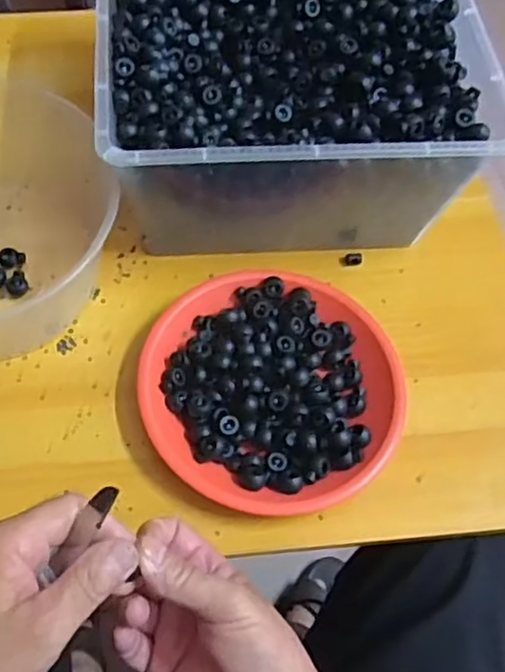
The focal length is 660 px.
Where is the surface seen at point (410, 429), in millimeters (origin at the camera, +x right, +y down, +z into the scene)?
(119, 71, 517)

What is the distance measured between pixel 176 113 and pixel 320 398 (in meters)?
0.237

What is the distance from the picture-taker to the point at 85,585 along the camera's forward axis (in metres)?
0.319

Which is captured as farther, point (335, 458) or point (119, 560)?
point (335, 458)

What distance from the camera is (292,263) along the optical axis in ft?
1.935

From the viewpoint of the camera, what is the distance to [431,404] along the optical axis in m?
0.528

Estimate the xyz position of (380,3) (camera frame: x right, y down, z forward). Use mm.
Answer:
(102, -268, 550)

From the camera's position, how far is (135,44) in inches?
19.83

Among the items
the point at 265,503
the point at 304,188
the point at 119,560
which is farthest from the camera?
the point at 304,188

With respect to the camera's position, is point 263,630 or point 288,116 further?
point 288,116

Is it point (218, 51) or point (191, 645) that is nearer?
point (191, 645)

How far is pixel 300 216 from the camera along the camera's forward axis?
1.789ft

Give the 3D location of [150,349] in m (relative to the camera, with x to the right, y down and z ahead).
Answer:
(-0.079, 0.011, 0.506)

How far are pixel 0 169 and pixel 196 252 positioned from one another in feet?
0.659

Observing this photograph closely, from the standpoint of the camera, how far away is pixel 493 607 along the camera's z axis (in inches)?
19.06

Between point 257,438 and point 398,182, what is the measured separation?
21.9 cm

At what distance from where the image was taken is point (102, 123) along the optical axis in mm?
452

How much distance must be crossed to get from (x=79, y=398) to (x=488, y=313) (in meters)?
0.340

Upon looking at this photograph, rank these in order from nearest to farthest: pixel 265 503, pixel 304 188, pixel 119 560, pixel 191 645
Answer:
pixel 119 560
pixel 191 645
pixel 265 503
pixel 304 188

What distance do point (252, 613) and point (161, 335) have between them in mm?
232

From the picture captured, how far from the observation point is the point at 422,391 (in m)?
0.533

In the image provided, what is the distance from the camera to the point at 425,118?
0.504 m

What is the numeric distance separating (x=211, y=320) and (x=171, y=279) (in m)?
0.063
